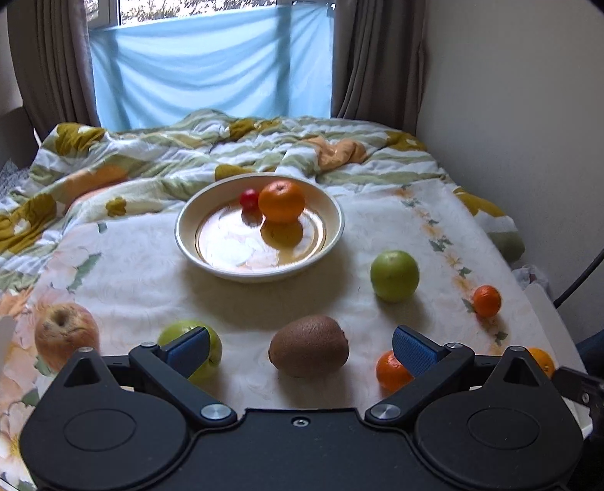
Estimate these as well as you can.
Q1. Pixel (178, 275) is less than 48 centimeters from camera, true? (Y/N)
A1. Y.

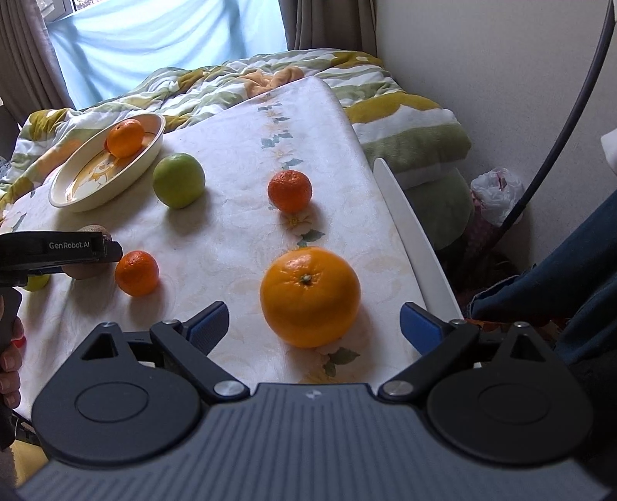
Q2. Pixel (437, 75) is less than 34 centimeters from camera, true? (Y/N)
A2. N.

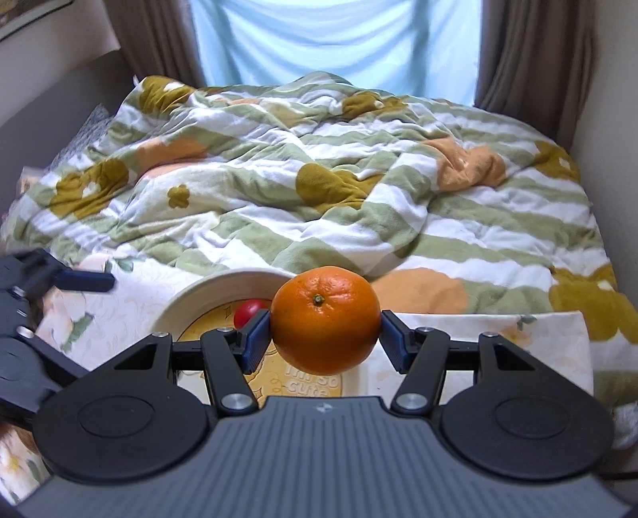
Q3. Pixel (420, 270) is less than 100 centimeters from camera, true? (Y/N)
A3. Y.

